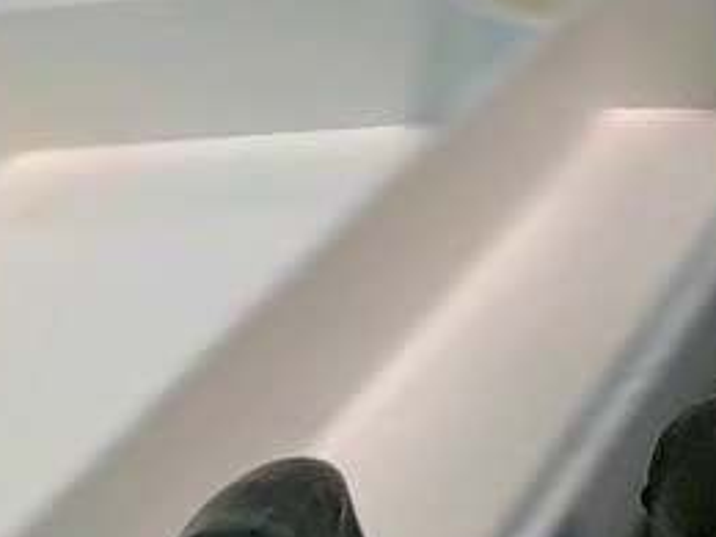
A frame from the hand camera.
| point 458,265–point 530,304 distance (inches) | 0.5 |
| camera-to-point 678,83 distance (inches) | 8.1 |
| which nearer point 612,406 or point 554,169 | point 612,406 |
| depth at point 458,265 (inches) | 6.9 |
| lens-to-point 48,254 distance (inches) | 7.5 |
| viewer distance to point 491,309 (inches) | 6.8 |
